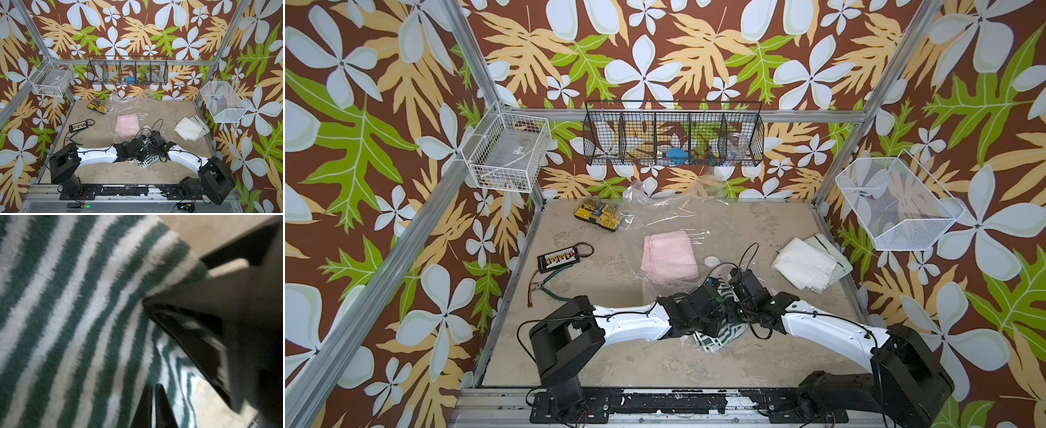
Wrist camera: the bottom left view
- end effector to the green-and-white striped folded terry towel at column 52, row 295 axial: 2.0 cm
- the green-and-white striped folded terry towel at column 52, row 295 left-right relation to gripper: Left
